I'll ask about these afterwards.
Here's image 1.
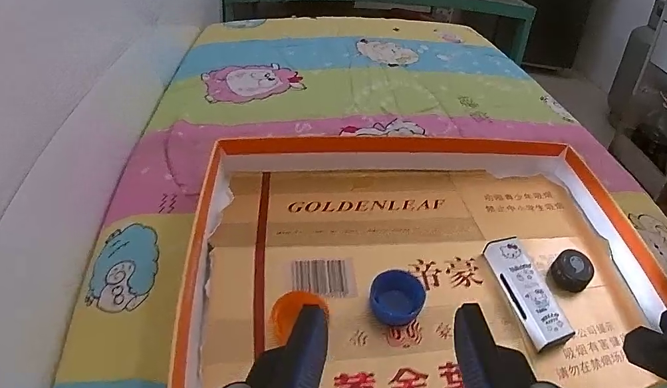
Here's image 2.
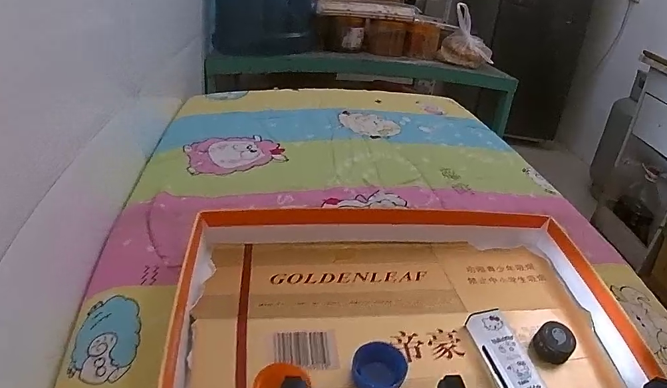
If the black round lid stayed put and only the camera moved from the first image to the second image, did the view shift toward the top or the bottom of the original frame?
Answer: the top
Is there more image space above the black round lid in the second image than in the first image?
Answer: yes
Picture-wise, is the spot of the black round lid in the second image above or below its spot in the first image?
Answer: below
